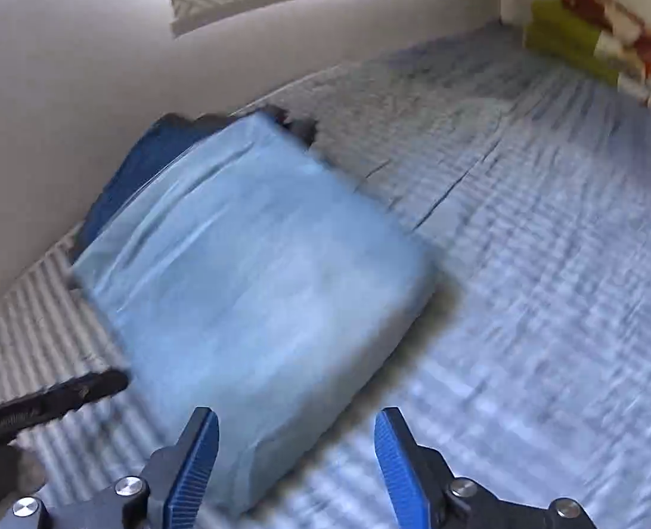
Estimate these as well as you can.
<question>More than 10 centimetres between the camera and pixel column 503, row 376? Format: JSON</question>
<answer>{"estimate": true}</answer>
<question>Looking from the camera, how much further away is pixel column 487, row 203 than pixel column 236, row 352? I need it in cm. No need to be exact. Format: JSON</question>
<answer>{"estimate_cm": 17}</answer>
<question>Please report the distance between the lens and pixel column 542, row 423. I need it in cm. No need to be exact. Format: JSON</question>
<answer>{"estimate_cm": 26}</answer>
<question>What is the depth value of pixel column 213, row 293? I need it in cm. No need to be exact. Format: JSON</question>
<answer>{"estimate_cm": 31}</answer>
<question>What's the distance to pixel column 84, row 415 from the camera position? I need it in cm. No need to be exact. Format: JSON</question>
<answer>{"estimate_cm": 29}</answer>
<question>Distance of pixel column 236, row 204 from the lens? I need it in cm. No need to be exact. Format: JSON</question>
<answer>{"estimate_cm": 33}</answer>
